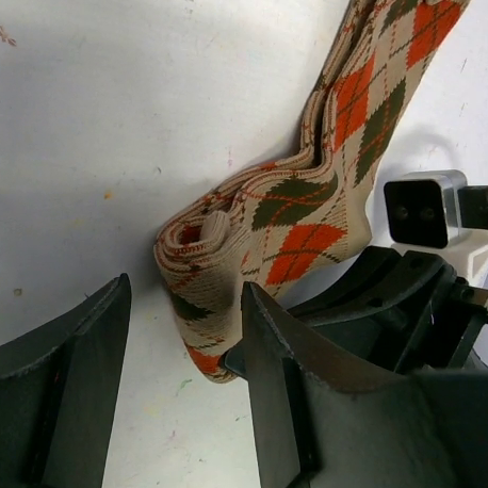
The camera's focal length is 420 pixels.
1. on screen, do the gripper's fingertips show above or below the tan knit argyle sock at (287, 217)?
Below.
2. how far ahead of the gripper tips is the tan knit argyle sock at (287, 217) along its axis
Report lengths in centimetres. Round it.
5 cm.
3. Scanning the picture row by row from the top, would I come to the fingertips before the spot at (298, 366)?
Yes.
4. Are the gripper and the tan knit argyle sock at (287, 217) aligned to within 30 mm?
No.
